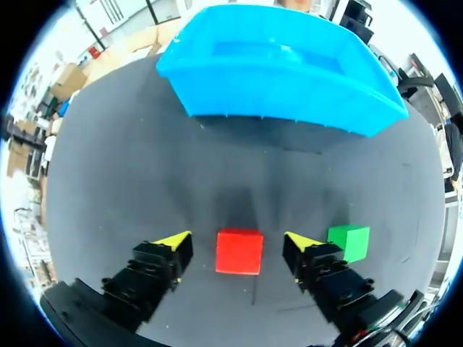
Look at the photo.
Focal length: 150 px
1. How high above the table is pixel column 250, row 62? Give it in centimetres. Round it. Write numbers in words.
Seven centimetres
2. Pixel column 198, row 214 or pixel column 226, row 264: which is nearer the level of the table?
Pixel column 198, row 214
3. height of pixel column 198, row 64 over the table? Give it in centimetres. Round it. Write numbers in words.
Seven centimetres
